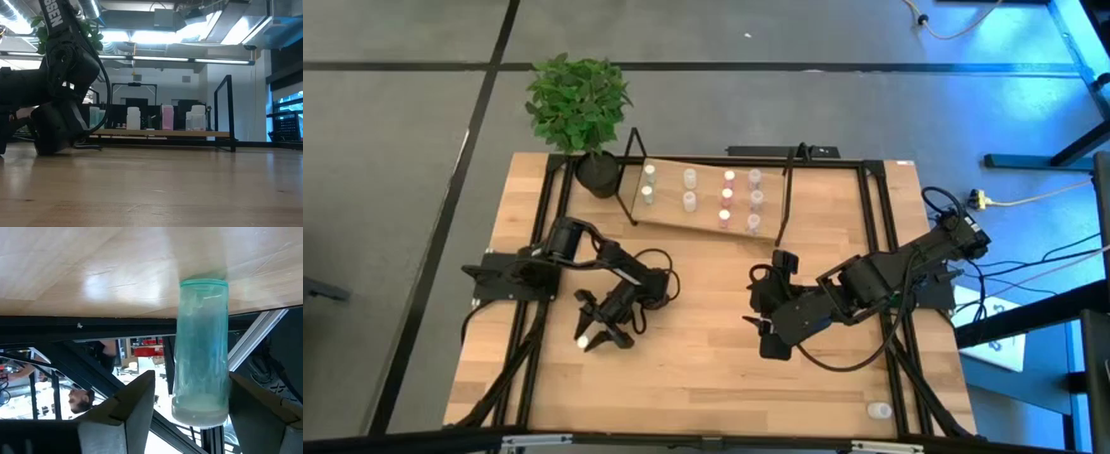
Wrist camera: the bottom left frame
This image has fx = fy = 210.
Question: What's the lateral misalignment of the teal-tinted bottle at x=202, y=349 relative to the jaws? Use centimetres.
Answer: Right 0.3 cm

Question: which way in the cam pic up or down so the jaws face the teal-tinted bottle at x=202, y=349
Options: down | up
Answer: up

